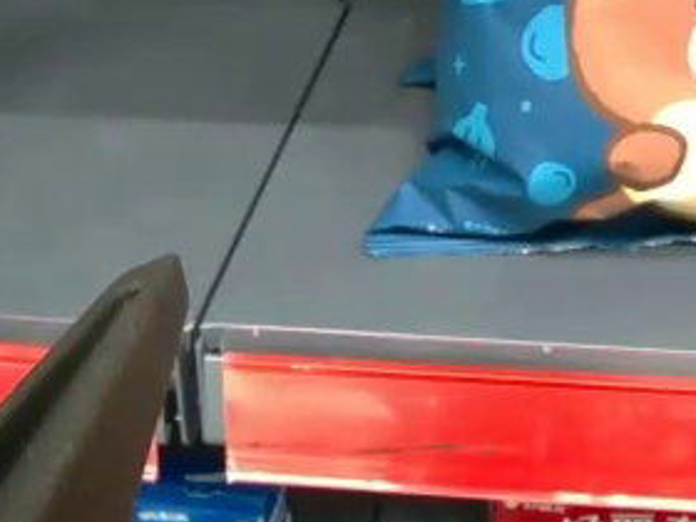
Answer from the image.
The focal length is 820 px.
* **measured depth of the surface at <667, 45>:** 24.4 cm
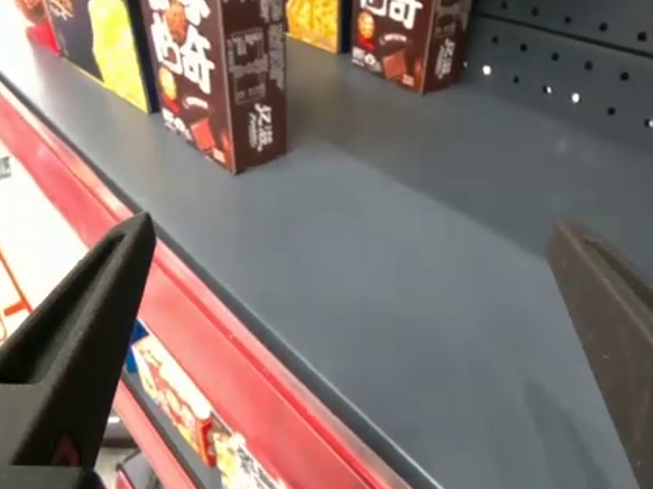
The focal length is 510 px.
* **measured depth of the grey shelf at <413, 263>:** 26.3 cm
